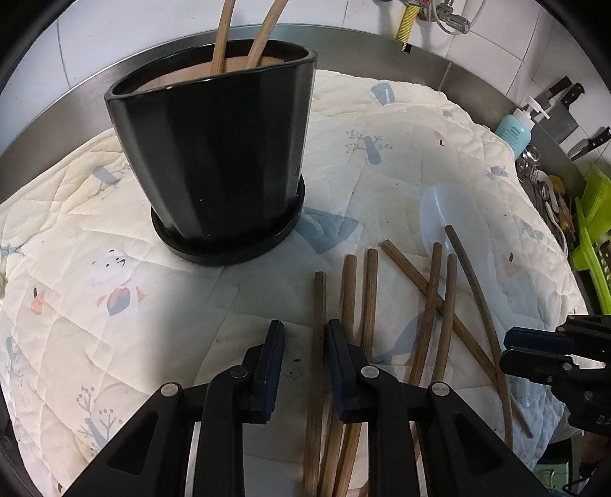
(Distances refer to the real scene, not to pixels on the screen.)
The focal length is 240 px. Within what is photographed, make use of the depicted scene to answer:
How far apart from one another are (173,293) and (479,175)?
35.5 centimetres

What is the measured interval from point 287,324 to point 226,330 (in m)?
0.03

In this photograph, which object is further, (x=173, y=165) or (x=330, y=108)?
(x=330, y=108)

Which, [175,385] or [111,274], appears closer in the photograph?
[175,385]

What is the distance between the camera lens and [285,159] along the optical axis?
10.5 cm

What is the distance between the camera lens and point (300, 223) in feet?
0.53

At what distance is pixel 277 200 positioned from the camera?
0.12 metres

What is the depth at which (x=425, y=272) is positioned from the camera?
0.506 ft

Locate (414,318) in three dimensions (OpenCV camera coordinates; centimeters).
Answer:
(7.0, 3.4, 13.7)

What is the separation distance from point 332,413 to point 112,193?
0.807 ft

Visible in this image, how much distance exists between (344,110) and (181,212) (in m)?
0.24

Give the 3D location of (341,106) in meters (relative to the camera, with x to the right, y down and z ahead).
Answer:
(0.044, -0.195, 0.241)

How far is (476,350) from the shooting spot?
127mm

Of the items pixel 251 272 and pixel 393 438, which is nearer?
pixel 393 438

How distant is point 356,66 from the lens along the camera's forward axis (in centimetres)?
23.7

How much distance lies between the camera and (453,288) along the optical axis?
0.466 feet

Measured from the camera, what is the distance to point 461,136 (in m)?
0.27

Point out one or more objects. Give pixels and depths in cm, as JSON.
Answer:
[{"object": "black pot", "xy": [214, 161], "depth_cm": 7.9}]
